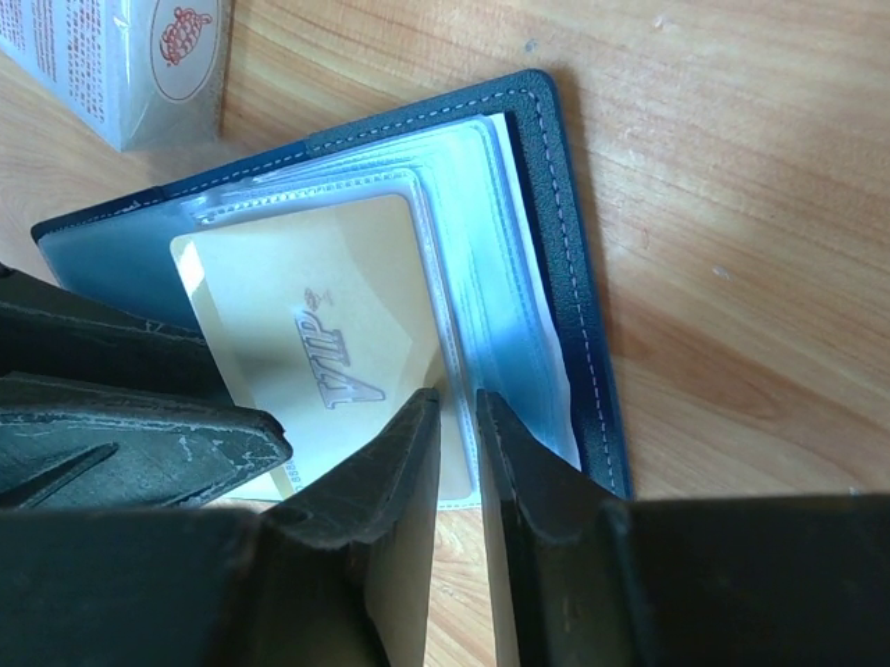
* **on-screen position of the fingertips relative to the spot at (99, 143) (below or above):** below
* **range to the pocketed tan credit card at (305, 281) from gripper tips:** 4.5 centimeters
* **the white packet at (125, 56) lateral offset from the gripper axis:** left 7.5 centimeters
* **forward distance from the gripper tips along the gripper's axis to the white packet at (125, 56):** 5.8 centimeters
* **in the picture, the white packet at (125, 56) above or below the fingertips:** above
